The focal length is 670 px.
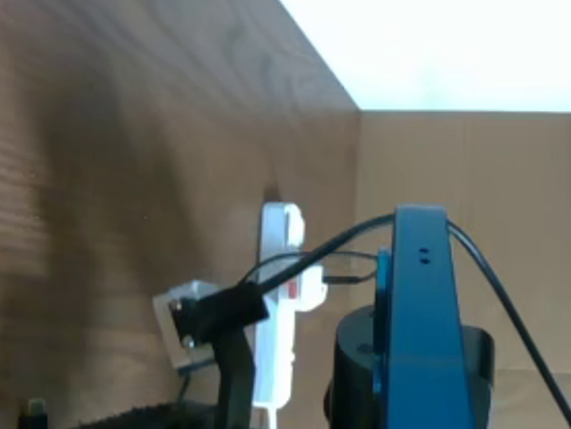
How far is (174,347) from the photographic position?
0.327 m

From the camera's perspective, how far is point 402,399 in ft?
0.254

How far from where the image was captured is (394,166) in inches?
42.43

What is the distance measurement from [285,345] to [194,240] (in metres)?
0.193

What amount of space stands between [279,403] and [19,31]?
0.444m

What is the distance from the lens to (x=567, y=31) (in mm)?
719

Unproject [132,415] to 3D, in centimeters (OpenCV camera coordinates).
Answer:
(-6.7, 9.1, 31.3)

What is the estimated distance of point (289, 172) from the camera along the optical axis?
78.3 centimetres

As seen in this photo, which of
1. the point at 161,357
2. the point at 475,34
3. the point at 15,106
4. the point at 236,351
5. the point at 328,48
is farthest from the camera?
the point at 328,48

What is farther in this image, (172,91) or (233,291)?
(172,91)

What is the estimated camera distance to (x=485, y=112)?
1033mm

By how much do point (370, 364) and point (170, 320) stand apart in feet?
0.383

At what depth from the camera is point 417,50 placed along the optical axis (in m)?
0.832

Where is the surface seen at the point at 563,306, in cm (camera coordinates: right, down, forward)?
(42.3, 13.9, 96.0)

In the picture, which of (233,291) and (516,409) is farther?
(516,409)

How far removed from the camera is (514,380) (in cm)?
97.4

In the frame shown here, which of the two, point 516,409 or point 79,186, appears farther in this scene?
point 516,409

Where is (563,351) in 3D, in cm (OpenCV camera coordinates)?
(42.2, 20.8, 95.4)

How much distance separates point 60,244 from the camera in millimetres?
391

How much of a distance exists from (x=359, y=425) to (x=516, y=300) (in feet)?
2.627

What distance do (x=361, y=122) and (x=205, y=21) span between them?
22.68 inches

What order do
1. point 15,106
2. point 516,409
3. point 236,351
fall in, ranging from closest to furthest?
1. point 236,351
2. point 15,106
3. point 516,409
